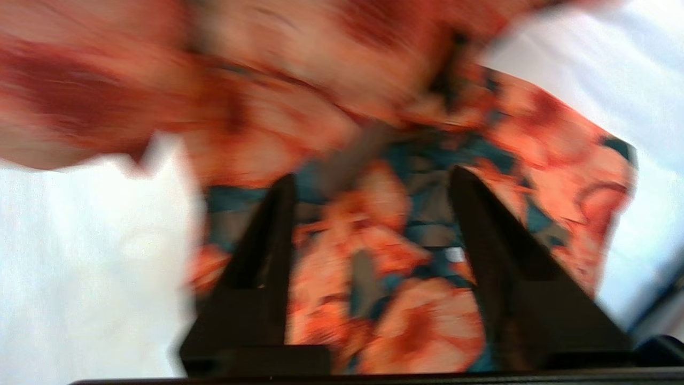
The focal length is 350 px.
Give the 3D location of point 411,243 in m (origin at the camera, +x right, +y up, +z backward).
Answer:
(0.062, -0.041, -0.314)

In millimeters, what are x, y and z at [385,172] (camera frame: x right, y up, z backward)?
(40, 24, -329)

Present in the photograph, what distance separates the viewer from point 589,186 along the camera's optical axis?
1.040 ft

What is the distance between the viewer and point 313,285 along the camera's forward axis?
308 mm

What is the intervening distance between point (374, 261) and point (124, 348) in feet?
0.774

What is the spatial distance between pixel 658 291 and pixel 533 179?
0.146m

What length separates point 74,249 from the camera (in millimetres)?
324

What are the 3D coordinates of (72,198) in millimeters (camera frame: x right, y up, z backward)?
(-263, 0, -336)

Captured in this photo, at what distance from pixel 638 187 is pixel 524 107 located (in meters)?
0.127

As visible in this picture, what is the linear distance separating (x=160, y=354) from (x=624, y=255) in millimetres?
423

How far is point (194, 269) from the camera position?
0.313m

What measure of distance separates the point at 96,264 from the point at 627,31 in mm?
557

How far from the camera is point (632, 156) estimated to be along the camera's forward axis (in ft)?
1.040

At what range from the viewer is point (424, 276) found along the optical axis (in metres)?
0.303

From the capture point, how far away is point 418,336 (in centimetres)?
29.4

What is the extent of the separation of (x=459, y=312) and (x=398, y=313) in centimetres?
5.1

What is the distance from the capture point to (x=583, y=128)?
12.84 inches

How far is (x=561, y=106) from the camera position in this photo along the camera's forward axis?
32.5 centimetres
